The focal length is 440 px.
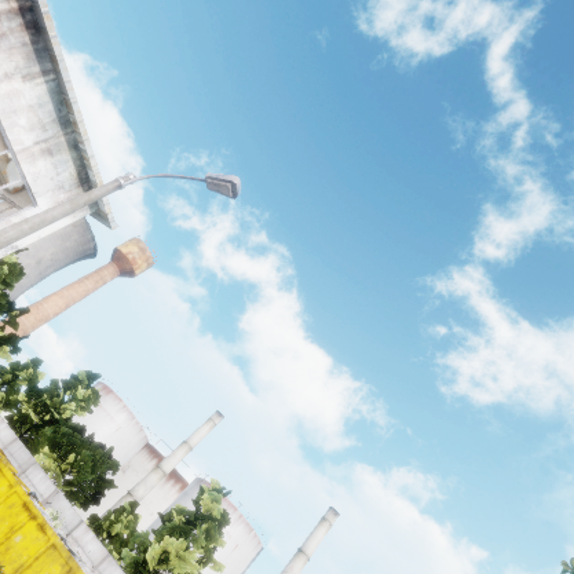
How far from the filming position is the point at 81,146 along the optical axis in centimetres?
1347

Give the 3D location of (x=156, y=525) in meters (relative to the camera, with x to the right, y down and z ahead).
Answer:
(-17.07, 30.62, 56.48)

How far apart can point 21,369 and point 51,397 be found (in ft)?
16.7

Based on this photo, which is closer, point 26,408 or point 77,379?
point 26,408

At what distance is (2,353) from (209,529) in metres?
24.1

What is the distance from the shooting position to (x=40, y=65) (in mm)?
11739

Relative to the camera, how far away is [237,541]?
2183 inches

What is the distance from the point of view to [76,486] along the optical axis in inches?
1272

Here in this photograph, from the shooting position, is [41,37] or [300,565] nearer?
[41,37]

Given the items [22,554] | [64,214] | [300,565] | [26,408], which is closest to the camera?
[64,214]

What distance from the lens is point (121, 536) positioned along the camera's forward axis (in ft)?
123

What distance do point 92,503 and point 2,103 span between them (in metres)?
33.5

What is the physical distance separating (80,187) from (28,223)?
5905mm

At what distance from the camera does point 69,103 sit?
1250cm

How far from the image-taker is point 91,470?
33.1 metres

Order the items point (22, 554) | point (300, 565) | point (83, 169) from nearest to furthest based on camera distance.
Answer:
point (83, 169) < point (22, 554) < point (300, 565)

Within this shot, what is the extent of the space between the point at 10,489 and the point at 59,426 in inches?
645

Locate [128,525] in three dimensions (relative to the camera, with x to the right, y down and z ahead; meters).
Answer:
(-13.74, 20.41, 37.54)

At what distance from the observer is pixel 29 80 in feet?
38.3

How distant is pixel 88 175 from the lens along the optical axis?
14.3 meters

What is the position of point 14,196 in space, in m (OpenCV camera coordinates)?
(-9.76, -3.25, 15.24)

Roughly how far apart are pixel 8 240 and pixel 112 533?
1424 inches

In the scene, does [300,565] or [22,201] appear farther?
[300,565]
